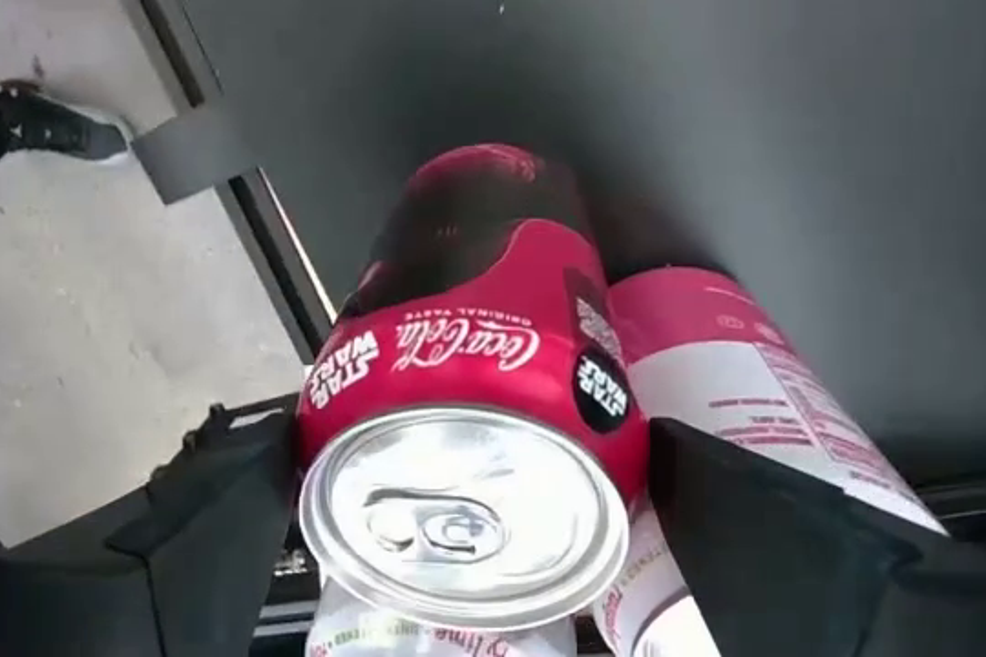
- If you subtract the horizontal image position of the pink can at (756, 411) from that of the red cola can at (462, 420), measured from the left edge, is the result positive?
- no
- Sweeping the red cola can at (462, 420) away from the pink can at (756, 411) means moving it which way in the image, left or right?
- left
